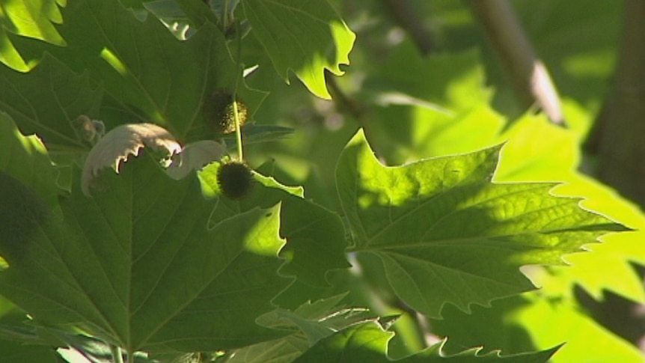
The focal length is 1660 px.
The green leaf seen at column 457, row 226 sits 37.2 inches from the camera.
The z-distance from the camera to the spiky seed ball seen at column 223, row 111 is 36.2 inches.
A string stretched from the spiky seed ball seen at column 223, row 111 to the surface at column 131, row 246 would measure 4.6 inches.
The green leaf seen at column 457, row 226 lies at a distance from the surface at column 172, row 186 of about 7.5 inches.
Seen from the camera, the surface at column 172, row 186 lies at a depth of 32.8 inches.
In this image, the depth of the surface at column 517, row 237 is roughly 36.9 inches.
